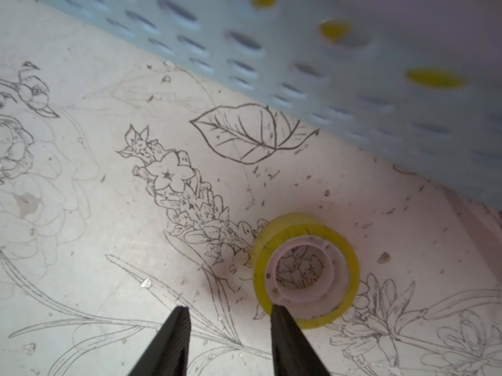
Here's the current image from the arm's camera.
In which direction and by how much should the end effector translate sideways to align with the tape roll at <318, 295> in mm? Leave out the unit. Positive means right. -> 43
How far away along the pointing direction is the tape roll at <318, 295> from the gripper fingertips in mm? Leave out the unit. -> 16
